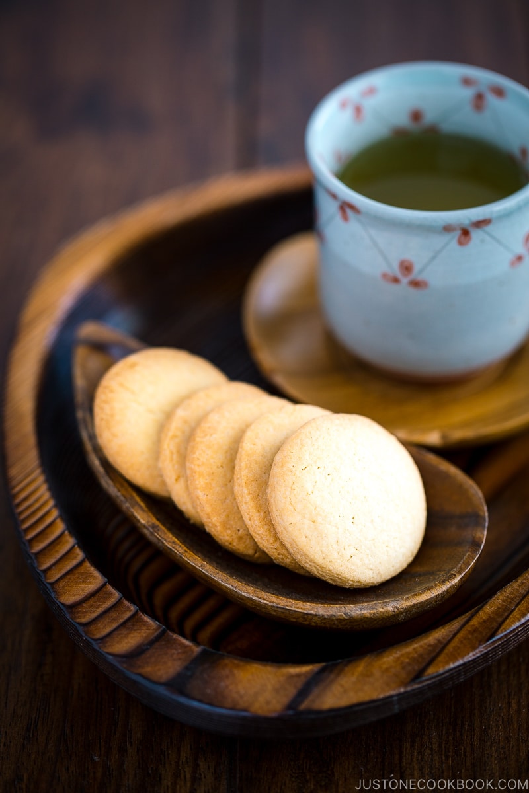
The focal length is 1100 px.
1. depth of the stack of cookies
33.4cm
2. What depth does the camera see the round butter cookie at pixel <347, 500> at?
32.6cm
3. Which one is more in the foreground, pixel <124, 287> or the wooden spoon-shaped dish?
the wooden spoon-shaped dish
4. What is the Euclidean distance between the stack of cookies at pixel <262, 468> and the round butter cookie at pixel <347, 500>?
2.8cm
